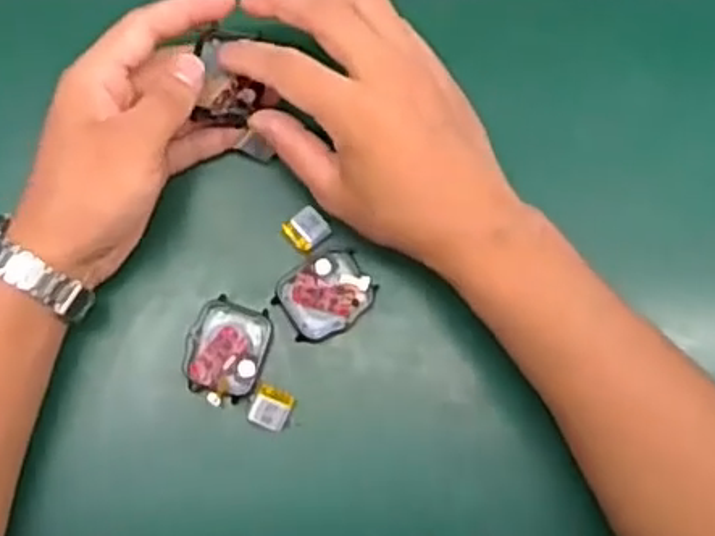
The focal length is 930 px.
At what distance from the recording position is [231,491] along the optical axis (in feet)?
1.486

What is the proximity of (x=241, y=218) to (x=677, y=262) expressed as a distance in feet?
0.782

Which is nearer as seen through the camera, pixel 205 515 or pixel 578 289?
pixel 578 289

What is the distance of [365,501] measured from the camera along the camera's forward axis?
45.4 centimetres

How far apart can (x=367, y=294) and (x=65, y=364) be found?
15.4 centimetres

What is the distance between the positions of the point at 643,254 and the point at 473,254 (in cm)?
14.9

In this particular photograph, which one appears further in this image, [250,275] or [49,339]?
[250,275]

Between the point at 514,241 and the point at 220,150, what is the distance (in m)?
0.155

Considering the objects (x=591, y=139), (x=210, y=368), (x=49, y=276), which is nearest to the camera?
(x=49, y=276)

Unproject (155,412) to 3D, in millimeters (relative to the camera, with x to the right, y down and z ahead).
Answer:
(-101, 72, 457)

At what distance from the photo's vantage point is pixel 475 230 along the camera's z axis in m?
0.417

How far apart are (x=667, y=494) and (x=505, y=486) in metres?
0.082

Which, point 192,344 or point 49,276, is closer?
point 49,276

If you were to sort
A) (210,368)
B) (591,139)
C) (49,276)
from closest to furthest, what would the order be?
(49,276) < (210,368) < (591,139)

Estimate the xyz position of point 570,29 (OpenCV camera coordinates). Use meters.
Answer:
(0.116, -0.130, 0.513)

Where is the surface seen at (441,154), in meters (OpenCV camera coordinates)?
(0.037, -0.050, 0.412)

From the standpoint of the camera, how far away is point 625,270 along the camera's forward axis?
520 mm

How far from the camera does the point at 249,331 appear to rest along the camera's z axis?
1.510 feet

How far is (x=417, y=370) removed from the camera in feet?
1.520

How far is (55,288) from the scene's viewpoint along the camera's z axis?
402 millimetres

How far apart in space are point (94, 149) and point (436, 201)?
0.152m

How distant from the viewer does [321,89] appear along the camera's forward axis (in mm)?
403

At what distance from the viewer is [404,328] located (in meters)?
0.467
